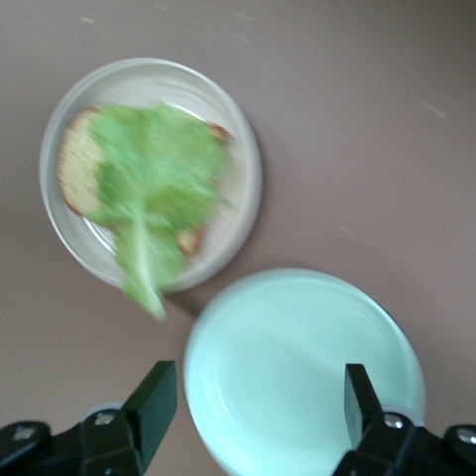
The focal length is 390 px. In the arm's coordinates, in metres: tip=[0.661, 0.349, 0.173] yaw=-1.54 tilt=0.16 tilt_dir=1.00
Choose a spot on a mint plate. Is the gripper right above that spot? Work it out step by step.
Mint plate: pixel (300, 372)
Where the gripper would land: (300, 303)
Gap right in the image ≈ 0.000 m
Gap up in the image ≈ -0.063 m
Image right, in the arm's axes = (cos(yaw), sin(yaw)) = (cos(-1.54), sin(-1.54)) = (0.031, -1.000)
Image up, in the arm's axes = (-sin(yaw), cos(yaw)) = (1.000, 0.031)
Move = gap right × image right + gap up × image up = 0.000 × (0.031, -1.000) + (-0.063) × (1.000, 0.031) = (-0.063, -0.002) m
Target = tip + move = (0.661, 0.349) + (-0.063, -0.002) = (0.598, 0.347) m
Distance to move = √((-0.063)² + (-0.002)²) = 0.063 m
Lined up (within 0.02 m)? 0.063 ≥ 0.02, so no
